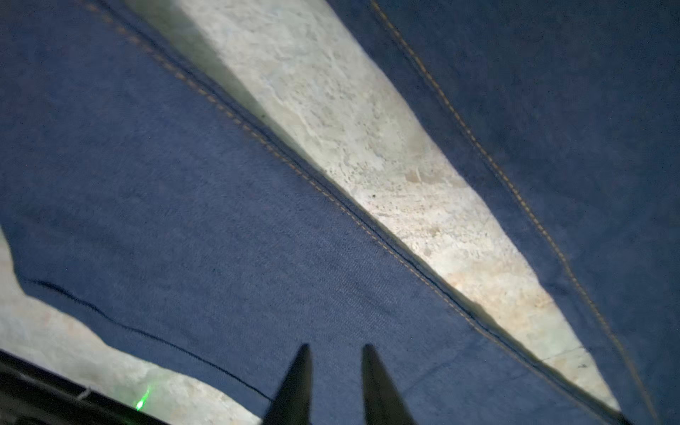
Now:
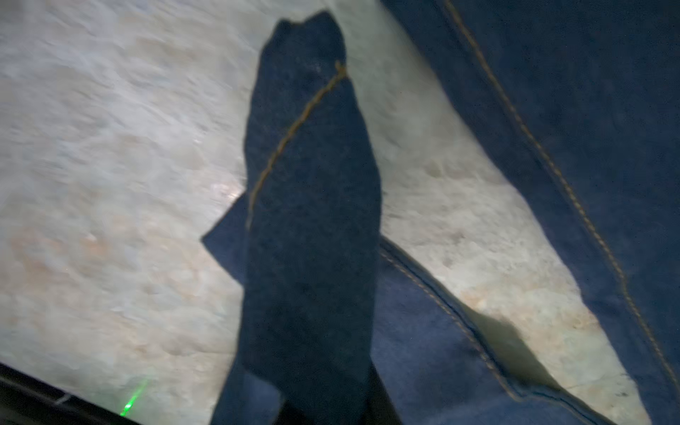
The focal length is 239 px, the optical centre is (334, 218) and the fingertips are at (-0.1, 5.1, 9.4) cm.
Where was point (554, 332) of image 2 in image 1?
[519, 311]
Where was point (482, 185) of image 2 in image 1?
[451, 188]
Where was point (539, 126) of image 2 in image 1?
[489, 144]
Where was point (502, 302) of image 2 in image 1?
[474, 286]
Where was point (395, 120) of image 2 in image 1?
[380, 139]
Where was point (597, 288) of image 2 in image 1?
[547, 271]
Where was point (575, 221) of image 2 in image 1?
[523, 216]
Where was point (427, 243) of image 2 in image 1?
[410, 236]
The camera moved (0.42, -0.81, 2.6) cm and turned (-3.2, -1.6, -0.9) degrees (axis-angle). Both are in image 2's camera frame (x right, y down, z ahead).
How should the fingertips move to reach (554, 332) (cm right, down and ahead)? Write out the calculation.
Match in image 1: (519, 311)
Lens distortion: small
Corrected for the turn = (519, 311) rotated by (3.2, 1.6, 0.9) degrees = (525, 301)
Disparity in y = 301 - 332 = -31 px
Pixels from centre = 301 - 218 = 83 px
Depth = (focal length · move down - pixels from centre · move ahead) / disparity = (239 · (-0.81) - 83 · 2.6) / (-31) = (-193.59 - 215.8) / (-31) = -409.39 / (-31) = 13.2 cm
Right of the camera ≈ 12.2 cm
Down from the camera ≈ 5.9 cm
Offset = (right, down, depth) - fingertips = (12.2, 5.9, 13.2) - (-0.1, 5.1, 9.4) = (12.3, 0.8, 3.8) cm
Between the fingers? no
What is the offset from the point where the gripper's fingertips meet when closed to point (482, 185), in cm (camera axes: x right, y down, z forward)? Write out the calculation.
Match in image 1: (451, 188)
Lens distortion: small
Corrected for the turn = (451, 188) rotated by (3.2, 1.6, 0.9) degrees = (461, 176)
Disparity in x = 461 - 482 = -21 px
Pixels from centre = 461 - 334 = 127 px
Depth = (focal length · move right - pixels from centre · move ahead) / disparity = (239 · 0.42 - 127 · 2.6) / (-21) = (100.38 - 330.2) / (-21) = -229.82 / (-21) = 10.9 cm
Right of the camera = (x - centre x) · depth / focal length = (482 - 334) · 10.9 / 239 = 6.7 cm
Down from the camera = (y - centre y) · depth / focal length = (185 - 218) · 10.9 / 239 = -1.5 cm
Offset = (right, down, depth) - fingertips = (6.7, -1.5, 10.9) - (-0.1, 5.1, 9.4) = (6.8, -6.6, 1.5) cm
Between the fingers? no
